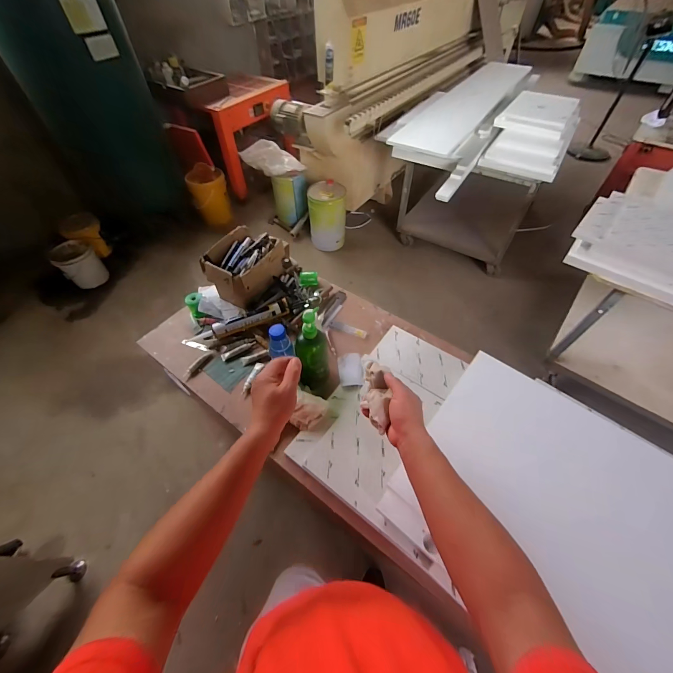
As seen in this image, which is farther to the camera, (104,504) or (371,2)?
(371,2)

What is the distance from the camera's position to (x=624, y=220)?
1.263 metres

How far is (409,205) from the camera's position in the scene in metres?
2.518

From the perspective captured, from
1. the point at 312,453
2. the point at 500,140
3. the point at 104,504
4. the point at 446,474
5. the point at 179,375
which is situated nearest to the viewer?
the point at 446,474

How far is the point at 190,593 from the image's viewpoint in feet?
1.206

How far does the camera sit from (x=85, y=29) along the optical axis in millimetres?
1687

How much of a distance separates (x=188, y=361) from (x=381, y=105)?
2221mm

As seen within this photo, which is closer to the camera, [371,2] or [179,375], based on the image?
[179,375]

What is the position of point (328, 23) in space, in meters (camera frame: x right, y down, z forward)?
(-0.050, -1.916, 1.874)

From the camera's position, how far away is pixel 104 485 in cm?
156.3

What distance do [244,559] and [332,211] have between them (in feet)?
7.261

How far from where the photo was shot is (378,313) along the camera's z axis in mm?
1073

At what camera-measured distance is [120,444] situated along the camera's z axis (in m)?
1.672

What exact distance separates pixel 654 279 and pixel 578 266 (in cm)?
25.1

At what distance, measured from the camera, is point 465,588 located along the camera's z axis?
39.1 cm

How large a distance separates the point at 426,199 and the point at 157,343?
7.216 ft

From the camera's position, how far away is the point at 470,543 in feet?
1.355

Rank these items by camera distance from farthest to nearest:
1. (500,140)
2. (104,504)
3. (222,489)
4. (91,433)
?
(500,140) > (91,433) > (104,504) > (222,489)

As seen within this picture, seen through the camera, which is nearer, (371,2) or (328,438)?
(328,438)

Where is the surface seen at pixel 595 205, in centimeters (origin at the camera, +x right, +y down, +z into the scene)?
(122.0, -61.9, 144.2)

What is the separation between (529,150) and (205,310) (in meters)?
2.136

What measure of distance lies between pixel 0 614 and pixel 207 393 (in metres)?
1.354

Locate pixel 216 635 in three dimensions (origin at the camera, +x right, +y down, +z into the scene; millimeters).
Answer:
(-488, 1212, 1239)
